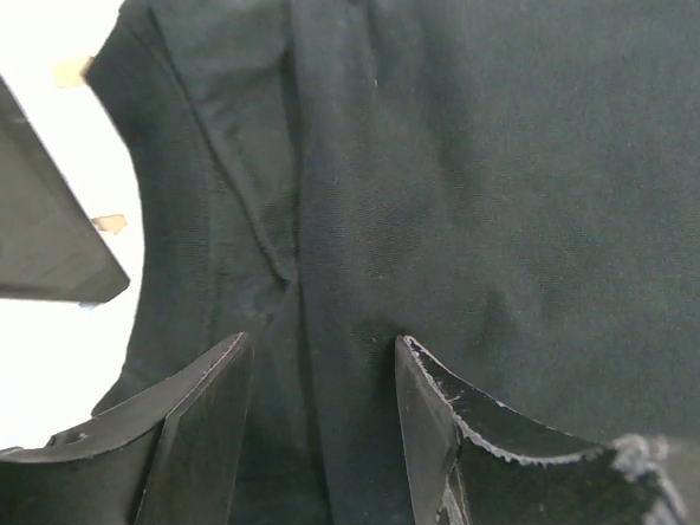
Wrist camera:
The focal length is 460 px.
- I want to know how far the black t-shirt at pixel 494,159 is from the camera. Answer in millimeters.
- 159 mm from the camera.
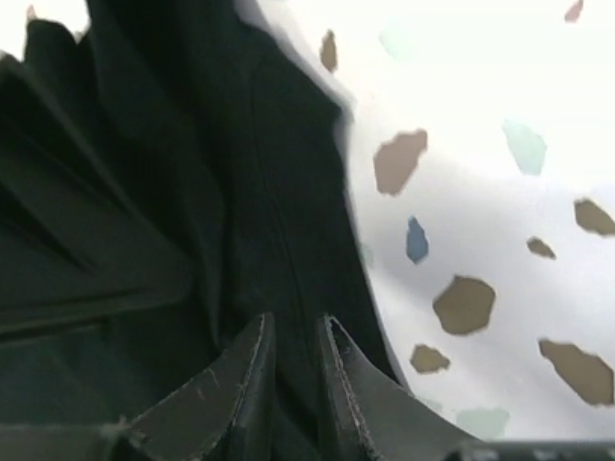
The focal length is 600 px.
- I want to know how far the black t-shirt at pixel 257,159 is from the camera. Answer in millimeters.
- 177 mm from the camera.
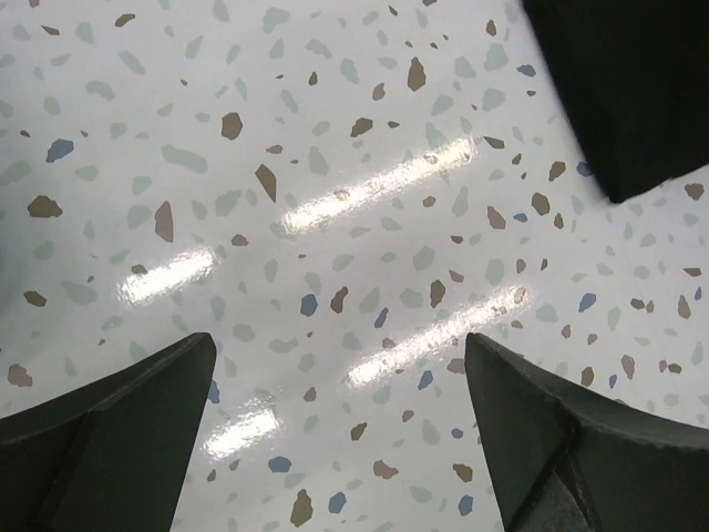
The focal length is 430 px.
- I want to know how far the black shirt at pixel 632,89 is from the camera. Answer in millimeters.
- 348 mm from the camera.
